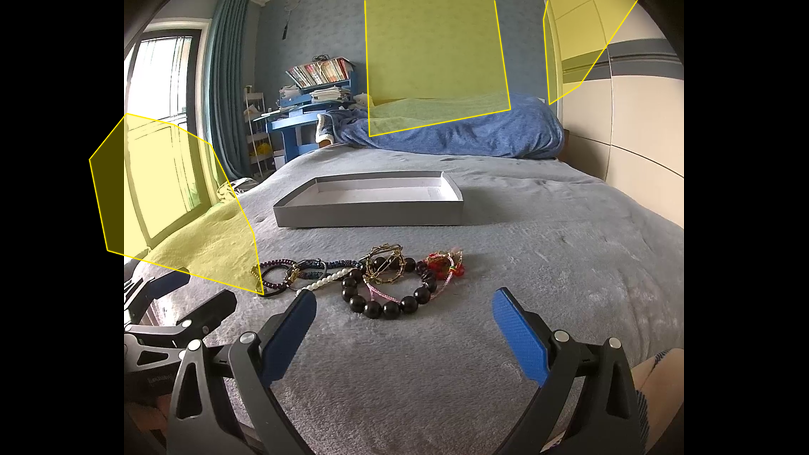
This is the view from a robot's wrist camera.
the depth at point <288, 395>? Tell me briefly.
About 0.094 m from the camera.

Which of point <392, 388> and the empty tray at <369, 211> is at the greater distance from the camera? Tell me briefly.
It's the empty tray at <369, 211>.

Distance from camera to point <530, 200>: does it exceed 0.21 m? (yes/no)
yes

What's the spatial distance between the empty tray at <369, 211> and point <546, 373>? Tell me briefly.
Just about 0.275 m.

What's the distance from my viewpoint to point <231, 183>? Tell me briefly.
It's 1.460 m away.

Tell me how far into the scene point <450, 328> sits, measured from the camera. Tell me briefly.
Roughly 0.150 m from the viewpoint.

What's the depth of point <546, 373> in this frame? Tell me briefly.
0.051 m from the camera.

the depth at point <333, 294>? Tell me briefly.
That's 0.189 m.

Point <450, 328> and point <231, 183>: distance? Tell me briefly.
approx 2.082 m

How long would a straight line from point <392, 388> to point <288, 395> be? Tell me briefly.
Looks like 0.069 m.

